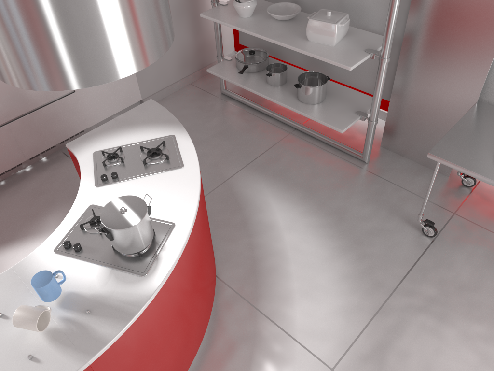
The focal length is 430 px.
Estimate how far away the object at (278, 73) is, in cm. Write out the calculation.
Opposite edges: (276, 62), (276, 86)
Physical size ≈ 20.3 cm
Apparent size = 86 - 62 = 24 px
Depth = focal length × physical size / apparent size = 430 × 20.3 / 24 = 363.7 cm
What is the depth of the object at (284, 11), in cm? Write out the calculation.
Opposite edges: (266, 10), (301, 10)
Physical size ≈ 27.2 cm
Apparent size = 301 - 266 = 35 px
Depth = focal length × physical size / apparent size = 430 × 27.2 / 35 = 334.2 cm
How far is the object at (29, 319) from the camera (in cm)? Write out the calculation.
Opposite edges: (12, 318), (50, 317)
Physical size ≈ 14.0 cm
Apparent size = √((50 - 12)² + (318 - 317)²) = 38 px
Depth = focal length × physical size / apparent size = 430 × 14.0 / 38 = 158.4 cm
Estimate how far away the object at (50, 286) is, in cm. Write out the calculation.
Opposite edges: (31, 280), (65, 280)
Physical size ≈ 13.2 cm
Apparent size = 65 - 31 = 34 px
Depth = focal length × physical size / apparent size = 430 × 13.2 / 34 = 166.9 cm
